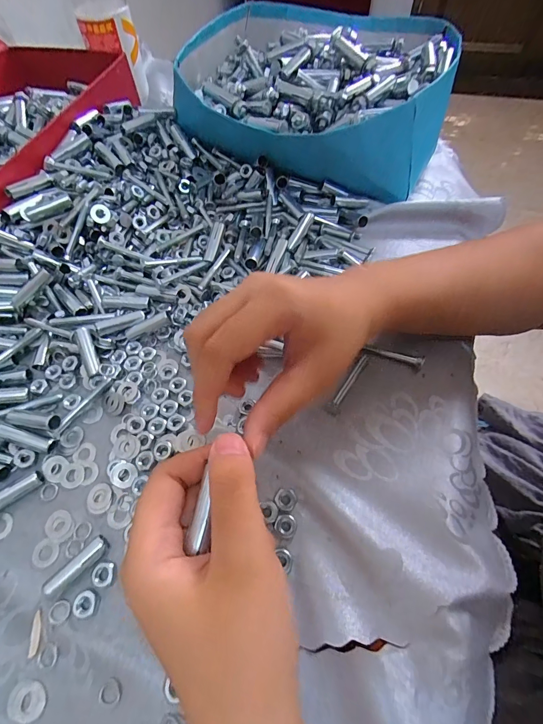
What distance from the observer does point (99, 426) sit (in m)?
0.254

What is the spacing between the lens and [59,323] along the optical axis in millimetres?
277

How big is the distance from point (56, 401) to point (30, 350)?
58mm

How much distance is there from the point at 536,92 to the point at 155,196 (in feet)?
8.299

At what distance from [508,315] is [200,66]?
0.419m

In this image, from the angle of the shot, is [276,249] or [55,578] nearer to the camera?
[55,578]

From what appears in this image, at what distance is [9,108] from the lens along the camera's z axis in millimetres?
368

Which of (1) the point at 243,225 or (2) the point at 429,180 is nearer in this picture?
(1) the point at 243,225

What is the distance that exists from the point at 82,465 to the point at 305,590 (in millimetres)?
166

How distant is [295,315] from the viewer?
0.544 ft

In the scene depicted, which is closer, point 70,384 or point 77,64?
point 70,384

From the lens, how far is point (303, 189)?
1.223ft

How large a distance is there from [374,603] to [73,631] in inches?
6.70

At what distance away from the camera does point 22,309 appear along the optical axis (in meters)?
0.284

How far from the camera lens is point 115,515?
8.79 inches

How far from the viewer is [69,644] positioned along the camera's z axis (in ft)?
0.616

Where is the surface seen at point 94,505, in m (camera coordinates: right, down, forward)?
(-0.117, 0.094, 0.223)

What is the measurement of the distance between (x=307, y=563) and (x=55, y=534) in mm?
160

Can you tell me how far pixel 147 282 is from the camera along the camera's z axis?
30.9 cm

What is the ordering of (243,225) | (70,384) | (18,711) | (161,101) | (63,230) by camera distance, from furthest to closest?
1. (161,101)
2. (243,225)
3. (63,230)
4. (70,384)
5. (18,711)

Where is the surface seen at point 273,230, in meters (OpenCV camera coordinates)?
(0.001, -0.132, 0.352)

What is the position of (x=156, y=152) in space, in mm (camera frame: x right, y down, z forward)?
(-121, -218, 357)

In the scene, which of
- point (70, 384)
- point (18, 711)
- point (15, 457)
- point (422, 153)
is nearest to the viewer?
point (18, 711)
